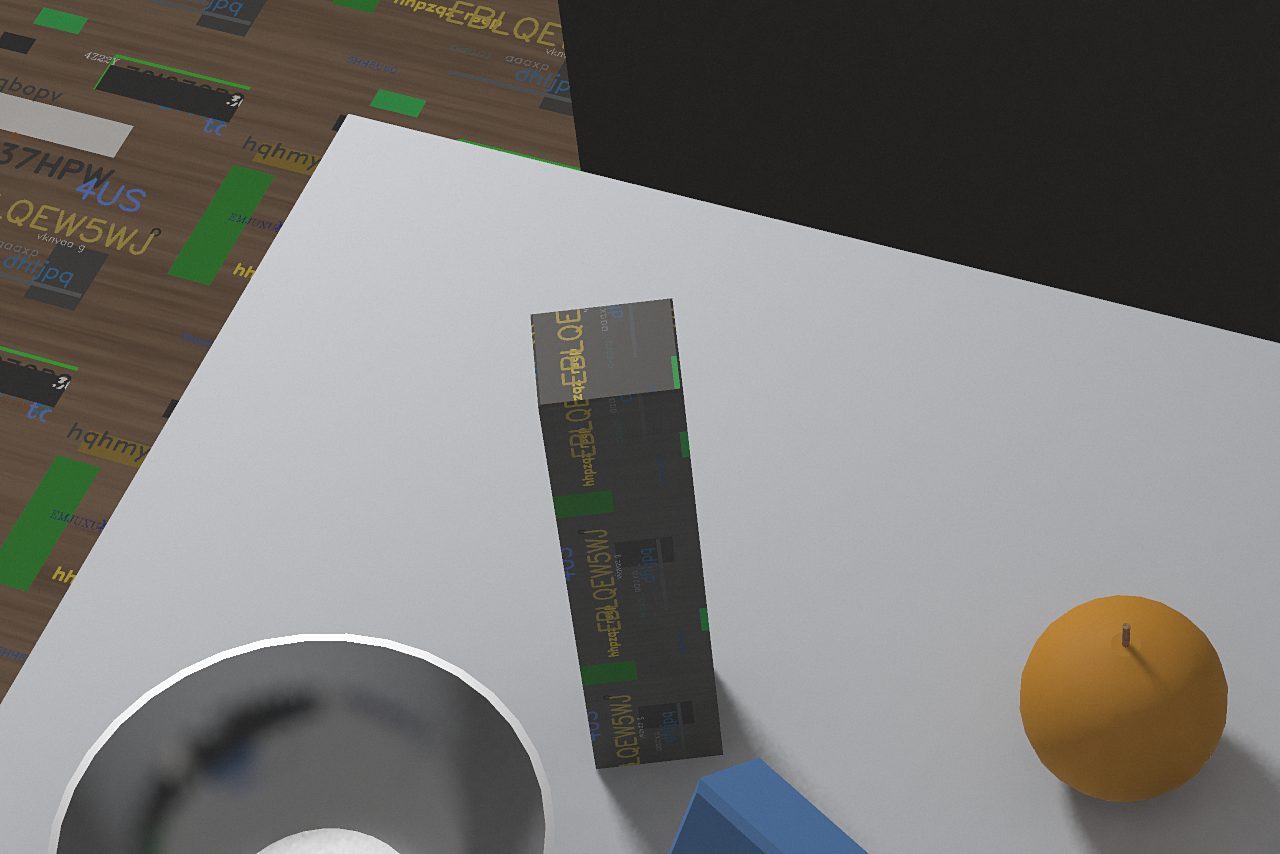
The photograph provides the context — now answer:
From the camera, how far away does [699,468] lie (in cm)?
134.5

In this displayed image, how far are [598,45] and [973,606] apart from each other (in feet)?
1.62

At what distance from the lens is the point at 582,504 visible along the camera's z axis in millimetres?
1151

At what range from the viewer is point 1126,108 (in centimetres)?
160.6

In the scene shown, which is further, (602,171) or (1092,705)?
(602,171)

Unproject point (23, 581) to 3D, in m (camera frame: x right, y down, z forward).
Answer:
(-0.366, 0.092, 2.213)

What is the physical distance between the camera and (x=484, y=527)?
133.6 cm

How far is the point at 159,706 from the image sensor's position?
4.075 feet

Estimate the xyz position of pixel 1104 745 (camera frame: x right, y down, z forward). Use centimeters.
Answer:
(15.0, 10.3, 120.2)

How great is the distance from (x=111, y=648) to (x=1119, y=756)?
0.36 m

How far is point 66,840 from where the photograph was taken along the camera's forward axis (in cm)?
121.2

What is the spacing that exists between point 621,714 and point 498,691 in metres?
0.07

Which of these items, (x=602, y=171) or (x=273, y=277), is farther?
(x=602, y=171)

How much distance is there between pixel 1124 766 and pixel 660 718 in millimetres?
156

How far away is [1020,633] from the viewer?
1.29 metres

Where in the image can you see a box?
[628, 529]

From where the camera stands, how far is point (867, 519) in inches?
52.15

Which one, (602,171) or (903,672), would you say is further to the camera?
(602,171)
